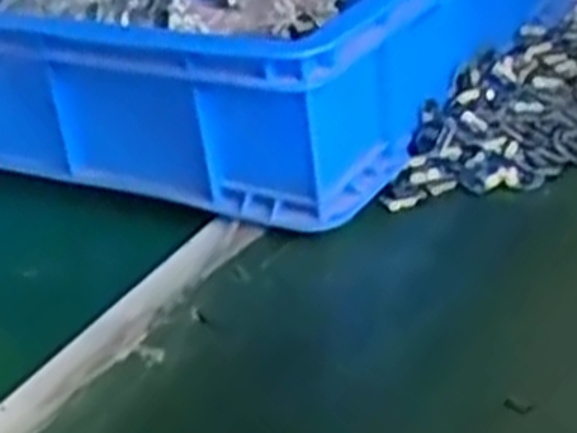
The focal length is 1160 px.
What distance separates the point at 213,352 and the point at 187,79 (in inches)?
6.61

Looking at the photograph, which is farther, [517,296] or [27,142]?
[27,142]

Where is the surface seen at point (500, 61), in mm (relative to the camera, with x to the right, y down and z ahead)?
(152, -112, 840)

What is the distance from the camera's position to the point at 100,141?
2.490 ft

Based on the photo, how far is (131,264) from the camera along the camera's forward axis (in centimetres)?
82.2

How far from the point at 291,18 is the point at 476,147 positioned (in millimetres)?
279

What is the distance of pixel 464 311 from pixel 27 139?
0.349 meters

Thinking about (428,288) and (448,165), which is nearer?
(428,288)

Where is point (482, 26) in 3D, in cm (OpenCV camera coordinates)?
(13.9, -13.7, 84.1)

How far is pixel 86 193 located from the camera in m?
0.793

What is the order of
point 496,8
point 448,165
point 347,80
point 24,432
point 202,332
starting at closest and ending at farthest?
point 24,432, point 202,332, point 347,80, point 448,165, point 496,8

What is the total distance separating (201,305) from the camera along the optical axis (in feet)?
2.049

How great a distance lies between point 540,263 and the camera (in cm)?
64.6

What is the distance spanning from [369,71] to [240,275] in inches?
5.93

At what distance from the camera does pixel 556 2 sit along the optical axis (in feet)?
3.111

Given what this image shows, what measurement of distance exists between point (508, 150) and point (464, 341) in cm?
20.7

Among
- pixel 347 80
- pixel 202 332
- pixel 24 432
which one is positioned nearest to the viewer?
pixel 24 432

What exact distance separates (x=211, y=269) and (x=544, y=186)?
22.4 cm

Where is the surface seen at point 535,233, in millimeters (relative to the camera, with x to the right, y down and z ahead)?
(142, 10, 677)

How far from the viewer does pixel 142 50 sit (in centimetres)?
69.1

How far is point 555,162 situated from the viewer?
0.751m

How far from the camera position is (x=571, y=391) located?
0.551 m

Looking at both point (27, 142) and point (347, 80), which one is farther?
point (27, 142)
